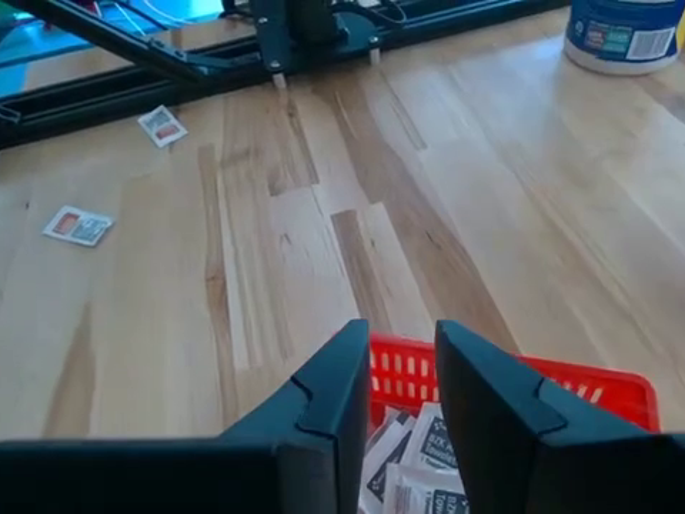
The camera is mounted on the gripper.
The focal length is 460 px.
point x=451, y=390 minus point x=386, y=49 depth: -427 mm
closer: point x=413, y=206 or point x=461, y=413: point x=461, y=413
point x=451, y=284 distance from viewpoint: 318 mm
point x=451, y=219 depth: 354 mm
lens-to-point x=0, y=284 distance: 385 mm
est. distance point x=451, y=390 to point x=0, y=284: 419 mm
